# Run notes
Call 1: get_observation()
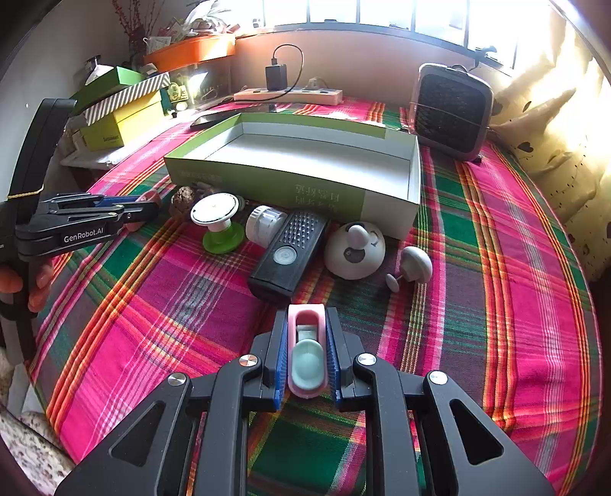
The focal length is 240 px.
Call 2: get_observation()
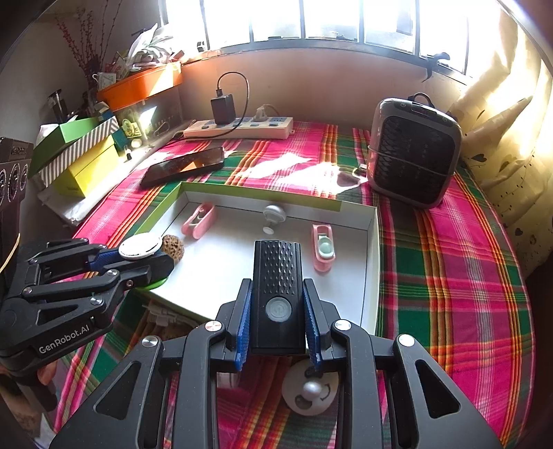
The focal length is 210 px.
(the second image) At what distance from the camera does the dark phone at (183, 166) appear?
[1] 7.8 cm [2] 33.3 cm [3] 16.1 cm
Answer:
2
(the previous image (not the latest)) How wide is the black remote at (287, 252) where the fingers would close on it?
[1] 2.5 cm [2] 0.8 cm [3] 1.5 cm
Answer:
1
